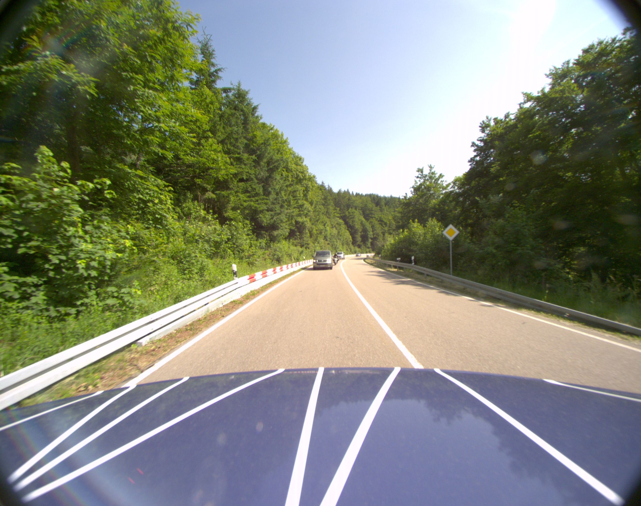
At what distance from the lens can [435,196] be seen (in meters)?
53.6

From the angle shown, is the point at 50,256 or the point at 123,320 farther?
the point at 123,320

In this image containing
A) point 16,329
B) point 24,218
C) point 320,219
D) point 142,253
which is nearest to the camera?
point 16,329

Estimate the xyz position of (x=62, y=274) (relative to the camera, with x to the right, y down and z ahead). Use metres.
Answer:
(-4.94, 0.36, 4.29)

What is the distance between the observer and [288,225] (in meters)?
29.9

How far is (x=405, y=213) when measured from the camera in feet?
217

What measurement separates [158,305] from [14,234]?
2887 mm

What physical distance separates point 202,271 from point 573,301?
1293 centimetres

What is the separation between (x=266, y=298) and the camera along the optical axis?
8.64 m

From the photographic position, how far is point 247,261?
15.9 meters

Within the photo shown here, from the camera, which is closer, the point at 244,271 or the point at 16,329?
the point at 16,329

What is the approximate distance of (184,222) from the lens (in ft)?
47.5

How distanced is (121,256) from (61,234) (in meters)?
1.05

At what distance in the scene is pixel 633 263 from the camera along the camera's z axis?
13365 mm

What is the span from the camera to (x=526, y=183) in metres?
15.3

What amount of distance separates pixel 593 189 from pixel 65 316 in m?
22.0

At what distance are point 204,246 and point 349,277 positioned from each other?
871 cm

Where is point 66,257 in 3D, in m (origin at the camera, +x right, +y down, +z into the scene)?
(-5.87, 0.04, 5.16)

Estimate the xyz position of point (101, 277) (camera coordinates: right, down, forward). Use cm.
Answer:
(-476, 47, 486)

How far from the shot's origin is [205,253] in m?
11.6

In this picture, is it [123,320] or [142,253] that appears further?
[142,253]

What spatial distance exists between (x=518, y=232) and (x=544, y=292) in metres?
2.82

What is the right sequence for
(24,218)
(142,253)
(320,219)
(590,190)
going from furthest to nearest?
(320,219) > (590,190) > (142,253) > (24,218)
